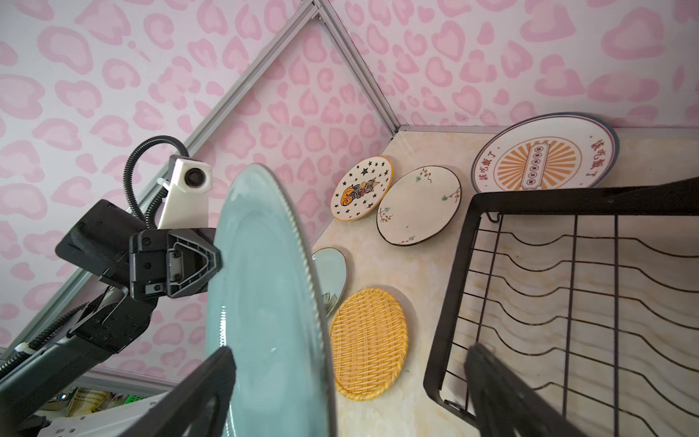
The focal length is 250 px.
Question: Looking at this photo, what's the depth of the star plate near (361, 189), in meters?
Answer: 0.723 m

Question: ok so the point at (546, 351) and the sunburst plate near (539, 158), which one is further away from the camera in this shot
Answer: the sunburst plate near (539, 158)

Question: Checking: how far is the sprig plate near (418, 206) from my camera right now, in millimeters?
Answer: 552 mm

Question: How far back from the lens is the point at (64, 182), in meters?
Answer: 0.507 m

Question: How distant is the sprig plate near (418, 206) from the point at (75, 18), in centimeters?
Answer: 74.1 cm

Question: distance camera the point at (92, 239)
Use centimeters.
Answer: 27.1 cm

